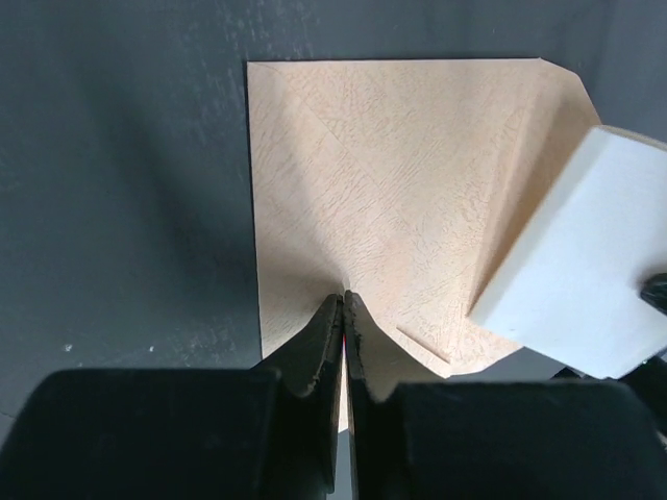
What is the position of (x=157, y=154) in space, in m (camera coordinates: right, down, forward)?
(-0.043, -0.023, 0.095)

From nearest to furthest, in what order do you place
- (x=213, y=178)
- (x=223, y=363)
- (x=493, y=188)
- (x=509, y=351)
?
(x=213, y=178)
(x=223, y=363)
(x=493, y=188)
(x=509, y=351)

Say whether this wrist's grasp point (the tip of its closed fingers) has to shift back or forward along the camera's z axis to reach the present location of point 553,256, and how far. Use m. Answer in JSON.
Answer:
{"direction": "forward", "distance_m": 0.021}

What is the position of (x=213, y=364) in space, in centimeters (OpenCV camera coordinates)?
(-4.2, 3.8, 13.5)

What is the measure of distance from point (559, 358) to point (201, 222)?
0.18 m

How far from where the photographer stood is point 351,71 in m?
0.11

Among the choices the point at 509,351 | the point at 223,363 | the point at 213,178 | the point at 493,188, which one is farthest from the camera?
the point at 509,351

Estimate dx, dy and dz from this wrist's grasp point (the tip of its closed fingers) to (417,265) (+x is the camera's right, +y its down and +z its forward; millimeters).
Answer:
(31, -13, 17)

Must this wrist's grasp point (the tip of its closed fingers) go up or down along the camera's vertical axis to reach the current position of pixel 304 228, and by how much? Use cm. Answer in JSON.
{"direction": "up", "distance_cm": 2.6}

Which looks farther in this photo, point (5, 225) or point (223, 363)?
point (223, 363)

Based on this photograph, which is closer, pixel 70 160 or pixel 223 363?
pixel 70 160

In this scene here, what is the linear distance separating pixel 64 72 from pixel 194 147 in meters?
0.03

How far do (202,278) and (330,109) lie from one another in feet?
0.20

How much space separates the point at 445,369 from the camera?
0.22m

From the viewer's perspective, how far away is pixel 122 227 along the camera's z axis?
99mm

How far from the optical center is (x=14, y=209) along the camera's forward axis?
0.09 m

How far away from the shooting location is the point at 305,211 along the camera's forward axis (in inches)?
4.93

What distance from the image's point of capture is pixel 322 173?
4.77 inches

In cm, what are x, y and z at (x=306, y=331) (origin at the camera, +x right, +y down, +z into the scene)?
(-0.8, 2.1, 10.4)

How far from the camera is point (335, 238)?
0.14 metres

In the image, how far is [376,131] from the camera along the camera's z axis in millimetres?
124

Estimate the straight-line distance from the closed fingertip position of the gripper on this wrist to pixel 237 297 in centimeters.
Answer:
4.0

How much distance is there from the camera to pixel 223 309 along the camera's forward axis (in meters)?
0.13

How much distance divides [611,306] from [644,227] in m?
0.04

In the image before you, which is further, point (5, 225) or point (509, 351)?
point (509, 351)

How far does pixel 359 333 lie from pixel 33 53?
0.293 feet

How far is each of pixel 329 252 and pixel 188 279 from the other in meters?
0.05
